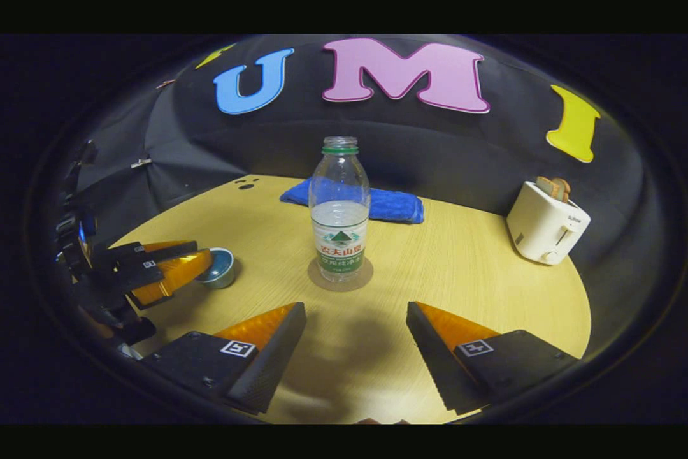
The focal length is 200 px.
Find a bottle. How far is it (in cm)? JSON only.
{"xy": [339, 183], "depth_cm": 17.6}
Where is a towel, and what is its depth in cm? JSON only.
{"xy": [396, 206], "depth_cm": 42.2}
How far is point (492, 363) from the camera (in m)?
0.053
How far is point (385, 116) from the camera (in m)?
0.377
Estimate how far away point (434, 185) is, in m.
0.487
